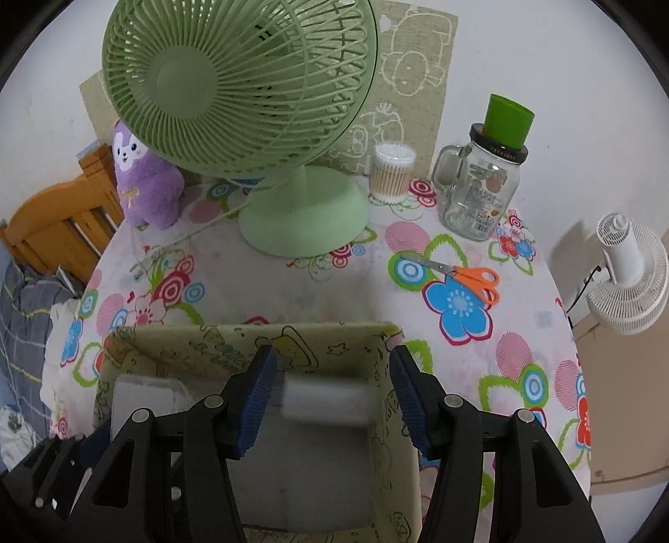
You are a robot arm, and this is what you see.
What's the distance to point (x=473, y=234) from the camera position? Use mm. 290 millimeters
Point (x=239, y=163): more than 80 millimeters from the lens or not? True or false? true
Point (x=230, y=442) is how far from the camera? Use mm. 62 millimeters
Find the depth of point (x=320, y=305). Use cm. 25.5 centimeters
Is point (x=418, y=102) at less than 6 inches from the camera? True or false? false
